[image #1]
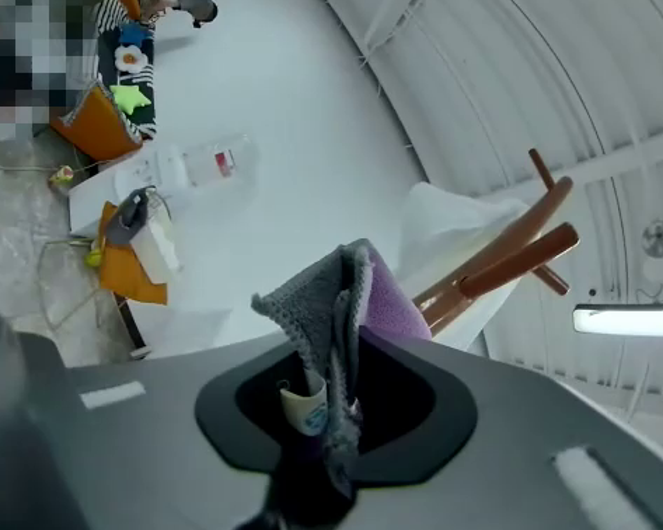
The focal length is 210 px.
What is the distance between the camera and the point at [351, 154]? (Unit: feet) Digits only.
5.2
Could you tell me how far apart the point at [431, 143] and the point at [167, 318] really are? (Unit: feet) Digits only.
8.1
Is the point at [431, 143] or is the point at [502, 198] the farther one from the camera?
point at [431, 143]
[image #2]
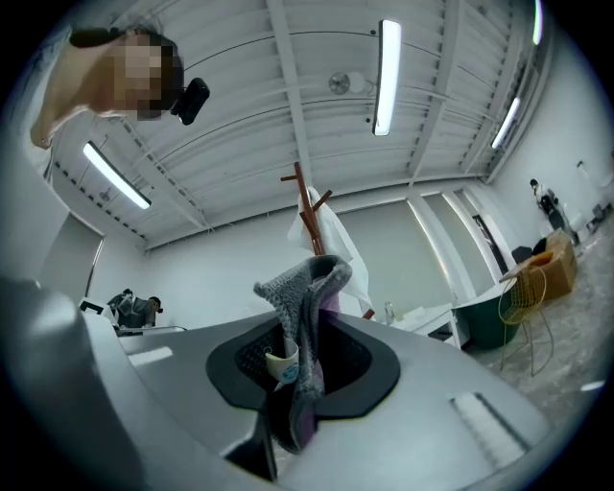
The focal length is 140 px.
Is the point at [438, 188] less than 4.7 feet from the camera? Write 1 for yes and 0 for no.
0
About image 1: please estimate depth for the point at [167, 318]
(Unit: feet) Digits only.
4.0
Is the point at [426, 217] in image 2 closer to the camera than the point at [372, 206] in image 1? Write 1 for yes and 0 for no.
0
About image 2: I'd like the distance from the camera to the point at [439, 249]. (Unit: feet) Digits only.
5.7
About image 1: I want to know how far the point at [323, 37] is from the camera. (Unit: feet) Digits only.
4.8
